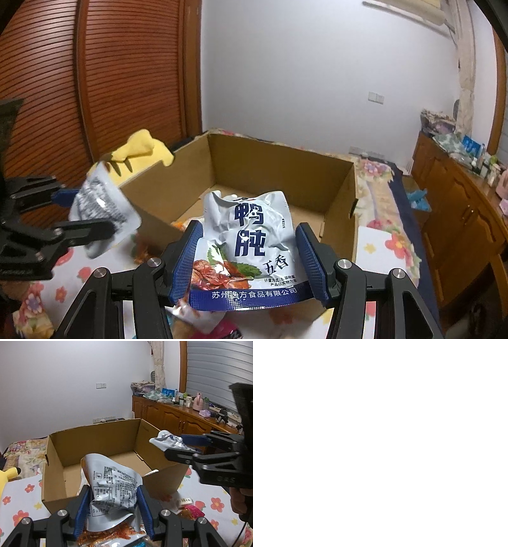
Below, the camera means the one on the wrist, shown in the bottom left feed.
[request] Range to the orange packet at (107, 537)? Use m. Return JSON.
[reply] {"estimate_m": 0.190}
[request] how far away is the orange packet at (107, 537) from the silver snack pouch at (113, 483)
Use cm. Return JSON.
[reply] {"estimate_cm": 17.0}
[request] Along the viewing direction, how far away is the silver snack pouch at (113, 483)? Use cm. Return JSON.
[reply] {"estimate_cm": 10.1}
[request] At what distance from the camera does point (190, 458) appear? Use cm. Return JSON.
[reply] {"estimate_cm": 14.5}
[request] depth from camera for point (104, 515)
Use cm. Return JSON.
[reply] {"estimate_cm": 8.8}
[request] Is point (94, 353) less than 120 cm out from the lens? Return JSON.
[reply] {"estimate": false}
